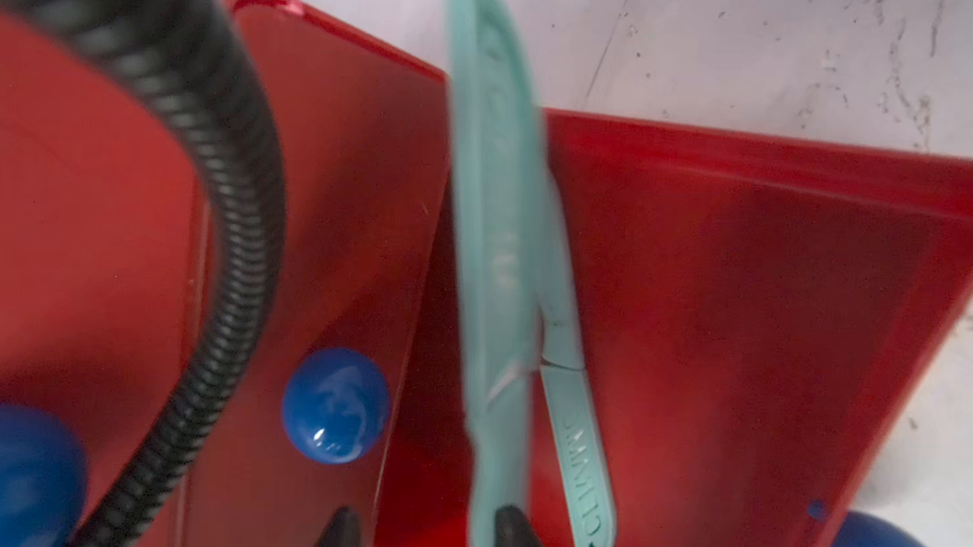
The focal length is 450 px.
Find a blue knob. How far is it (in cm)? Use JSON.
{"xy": [339, 392], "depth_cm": 10.8}
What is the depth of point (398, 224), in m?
0.125
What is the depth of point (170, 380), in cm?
9.1
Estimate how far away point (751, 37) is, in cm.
15.0
